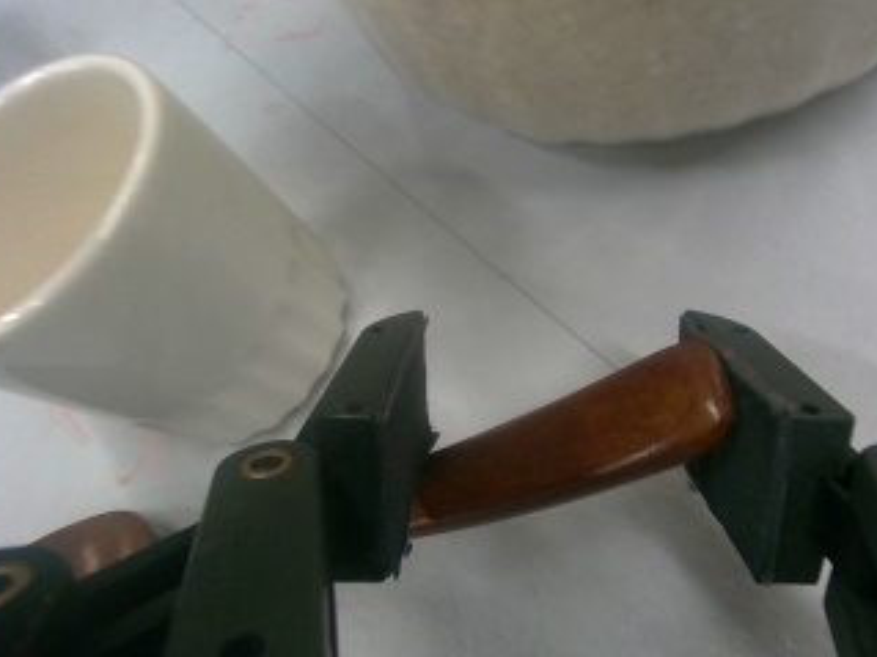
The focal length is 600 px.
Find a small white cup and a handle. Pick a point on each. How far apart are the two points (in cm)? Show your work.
Small white cup: pixel (130, 284), depth ≈ 9.6 cm
Handle: pixel (647, 416), depth ≈ 8.1 cm
Offset across the image ≈ 8.2 cm
Depth offset = 9.6 - 8.1 = 1.5 cm
Straight-line distance = √(offset across the image² + depth offset²) = √(8.2² + 1.5²) = 8.3 cm
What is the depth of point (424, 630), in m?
0.119
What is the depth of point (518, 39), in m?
0.106
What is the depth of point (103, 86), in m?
0.115
